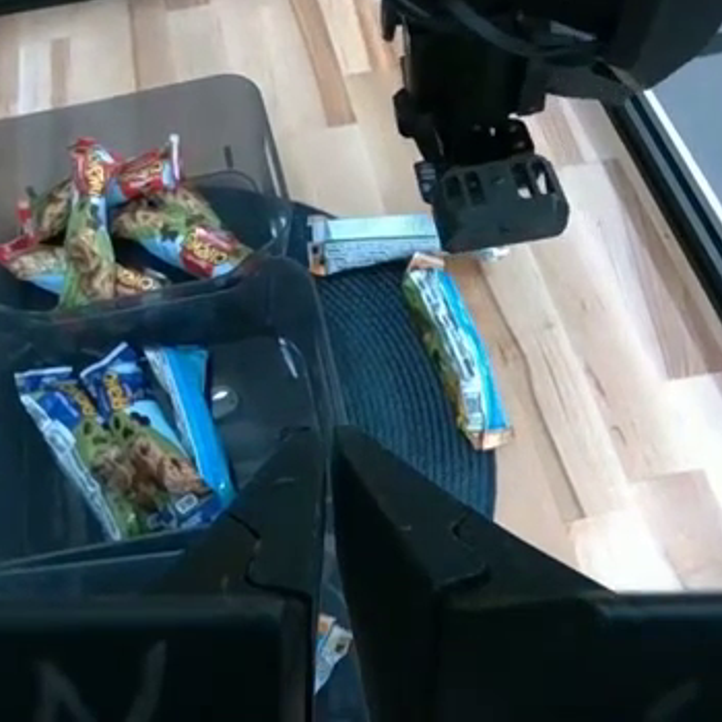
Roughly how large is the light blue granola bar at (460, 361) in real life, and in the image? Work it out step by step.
True size ≈ 12.7 cm
Opposite edges: (417, 257), (497, 447)
Size in pixels = √((497 - 417)² + (447 - 257)²) = 206 px
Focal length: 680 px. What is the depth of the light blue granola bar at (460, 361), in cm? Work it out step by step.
Distance from the camera = focal length · true size / size in pixels = 680 · 12.7 / 206 = 41.9 cm
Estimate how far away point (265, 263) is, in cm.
36.8
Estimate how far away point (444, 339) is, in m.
0.398
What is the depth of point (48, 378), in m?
0.406
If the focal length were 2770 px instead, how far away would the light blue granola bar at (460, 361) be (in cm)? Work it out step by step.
Distance from the camera = focal length · true size / size in pixels = 2770 · 12.7 / 206 = 170.8 cm
